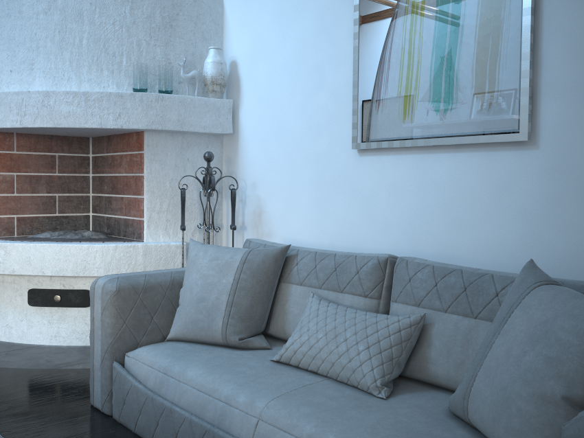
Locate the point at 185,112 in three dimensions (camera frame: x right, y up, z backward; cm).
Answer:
(-67, 68, -383)

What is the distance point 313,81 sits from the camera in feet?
11.5

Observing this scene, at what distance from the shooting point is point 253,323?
8.50ft

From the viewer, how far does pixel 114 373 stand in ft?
8.62

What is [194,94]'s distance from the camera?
392 cm

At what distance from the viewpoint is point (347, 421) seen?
5.99 ft

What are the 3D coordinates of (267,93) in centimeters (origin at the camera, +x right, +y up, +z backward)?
(-15, 79, -380)

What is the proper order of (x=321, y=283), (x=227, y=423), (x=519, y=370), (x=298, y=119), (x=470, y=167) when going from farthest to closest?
(x=298, y=119) → (x=470, y=167) → (x=321, y=283) → (x=227, y=423) → (x=519, y=370)

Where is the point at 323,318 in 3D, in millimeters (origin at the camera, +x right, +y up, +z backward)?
(119, -374, -2297)

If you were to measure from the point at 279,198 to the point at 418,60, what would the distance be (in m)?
1.24

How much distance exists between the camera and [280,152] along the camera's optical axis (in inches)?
147

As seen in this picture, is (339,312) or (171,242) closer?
(339,312)

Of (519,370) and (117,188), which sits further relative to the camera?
(117,188)

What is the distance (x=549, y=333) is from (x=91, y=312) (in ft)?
6.49

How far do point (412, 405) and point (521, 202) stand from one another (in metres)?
1.09

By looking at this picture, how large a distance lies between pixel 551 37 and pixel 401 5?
776mm

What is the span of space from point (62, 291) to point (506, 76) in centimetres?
286

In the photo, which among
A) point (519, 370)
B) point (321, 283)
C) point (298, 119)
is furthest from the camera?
point (298, 119)

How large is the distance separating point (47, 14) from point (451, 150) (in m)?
2.65

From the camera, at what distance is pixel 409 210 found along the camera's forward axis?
3.02m

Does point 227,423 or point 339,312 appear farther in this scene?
point 339,312

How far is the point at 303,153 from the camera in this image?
3.57 m

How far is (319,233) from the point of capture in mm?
3496
